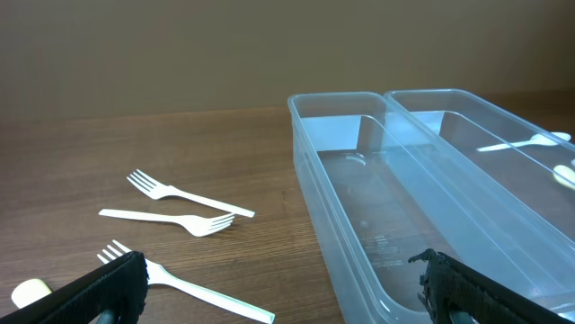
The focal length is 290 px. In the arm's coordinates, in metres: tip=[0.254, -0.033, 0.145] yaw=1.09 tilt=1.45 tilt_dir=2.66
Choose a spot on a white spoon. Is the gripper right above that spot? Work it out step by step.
White spoon: at (540, 139)
Going straight down, the gripper lands: below the image
Offset right in the image ≈ 0.279 m
Offset up in the image ≈ 0.220 m
Image right, in the arm's axes = (cos(yaw), sin(yaw)) = (cos(1.09), sin(1.09)) = (0.462, 0.887)
Image up, in the arm's axes = (-sin(yaw), cos(yaw)) = (-0.887, 0.462)
Move = offset right × image right + offset up × image up = 0.279 × (0.462, 0.887) + 0.220 × (-0.887, 0.462) = (-0.066, 0.349) m
Target = tip + move = (0.254, -0.033) + (-0.066, 0.349) = (0.188, 0.316) m
Length of the move = √((-0.066)² + 0.349²) = 0.355 m
Lined up (within 0.02 m)? 0.355 ≥ 0.02, so no
